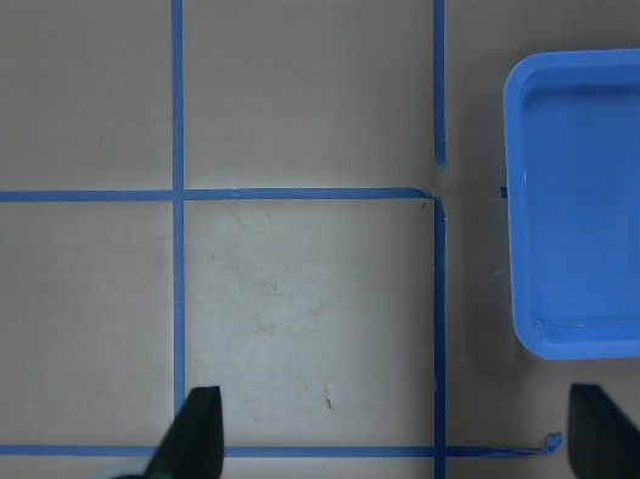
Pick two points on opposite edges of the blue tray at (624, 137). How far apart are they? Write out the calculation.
Actual size ~ 26.3 cm
Edges: (622, 50), (633, 354)
Apparent size = sqrt((633 - 622)**2 + (354 - 50)**2) = 304 px
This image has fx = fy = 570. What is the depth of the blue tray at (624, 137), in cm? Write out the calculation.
Depth = focal length * actual size / apparent size = 570 * 26.3 / 304 = 49.3 cm
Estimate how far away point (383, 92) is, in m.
0.523
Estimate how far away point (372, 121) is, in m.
0.523
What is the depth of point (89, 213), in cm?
52.8
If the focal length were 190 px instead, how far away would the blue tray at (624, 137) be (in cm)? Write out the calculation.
Depth = focal length * actual size / apparent size = 190 * 26.3 / 304 = 16.4 cm
